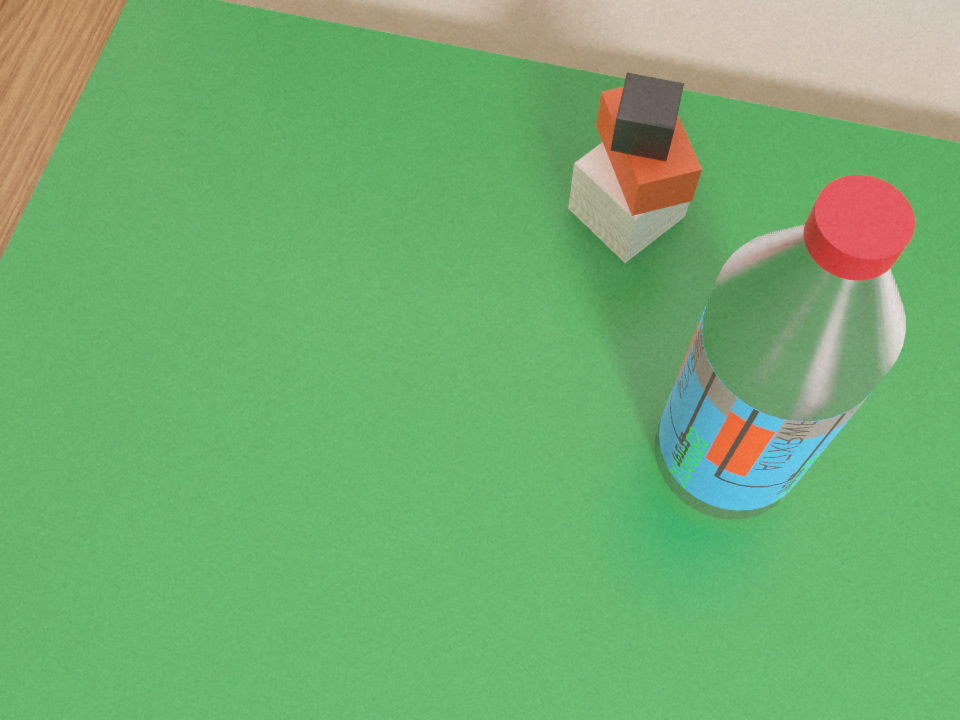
Q1. Let me know the depth of the bottle near 787,351. Report lengths in centimeters.
A1. 36.7 cm

Q2. How far into the scene is the surface at 722,433, counting from the camera? Report lengths in centimeters.
A2. 42.8 cm

Q3. I'd like to know which is nearer the camera: the block near 647,116 or the surface at 957,247.
A3. the block near 647,116

Q4. Does the camera see the surface at 57,81 at a greater distance than the surface at 867,288?
A4. yep

Q5. In terms of distance from the camera, does the surface at 634,547 exceed the surface at 310,194?
A5. nope

